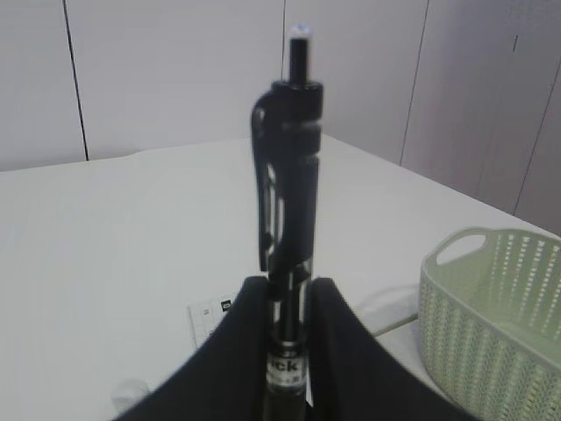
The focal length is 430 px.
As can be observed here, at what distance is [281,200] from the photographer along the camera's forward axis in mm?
99

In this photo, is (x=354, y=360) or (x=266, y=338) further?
(x=266, y=338)

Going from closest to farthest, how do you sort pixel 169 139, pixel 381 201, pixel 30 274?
pixel 30 274, pixel 381 201, pixel 169 139

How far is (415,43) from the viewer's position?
105.3cm

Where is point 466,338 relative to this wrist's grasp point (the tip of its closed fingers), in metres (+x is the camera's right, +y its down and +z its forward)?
(0.120, 0.062, 0.165)

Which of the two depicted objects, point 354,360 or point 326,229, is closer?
point 354,360

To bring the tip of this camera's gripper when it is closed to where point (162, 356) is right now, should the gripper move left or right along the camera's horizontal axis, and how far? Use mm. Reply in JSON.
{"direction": "left", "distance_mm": 99}

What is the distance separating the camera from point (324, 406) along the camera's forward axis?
0.300 feet

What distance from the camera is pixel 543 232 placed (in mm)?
579

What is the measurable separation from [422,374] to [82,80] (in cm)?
67.0

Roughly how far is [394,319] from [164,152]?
563mm

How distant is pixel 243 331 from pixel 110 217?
20.82 inches

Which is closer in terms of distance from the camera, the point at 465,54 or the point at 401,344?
the point at 401,344

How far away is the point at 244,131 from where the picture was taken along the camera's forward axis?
3.019 ft

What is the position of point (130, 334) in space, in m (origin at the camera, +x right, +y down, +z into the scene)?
(-0.131, 0.120, 0.377)

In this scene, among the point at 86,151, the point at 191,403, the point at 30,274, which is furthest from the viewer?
the point at 86,151

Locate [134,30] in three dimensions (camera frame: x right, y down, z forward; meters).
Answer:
(-0.247, -0.280, 0.733)

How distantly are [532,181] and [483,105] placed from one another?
1.418 feet

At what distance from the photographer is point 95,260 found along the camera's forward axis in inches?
18.77

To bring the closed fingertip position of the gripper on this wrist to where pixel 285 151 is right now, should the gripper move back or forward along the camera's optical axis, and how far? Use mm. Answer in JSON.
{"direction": "back", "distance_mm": 25}

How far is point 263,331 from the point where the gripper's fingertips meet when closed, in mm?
27

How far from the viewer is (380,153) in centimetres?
115.6

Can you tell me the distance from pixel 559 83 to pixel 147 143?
50.73 inches

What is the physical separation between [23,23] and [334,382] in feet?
2.487

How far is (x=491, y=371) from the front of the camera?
274 millimetres

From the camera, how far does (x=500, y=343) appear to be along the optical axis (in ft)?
0.860

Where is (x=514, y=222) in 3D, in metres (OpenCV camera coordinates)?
(0.329, 0.037, 0.611)
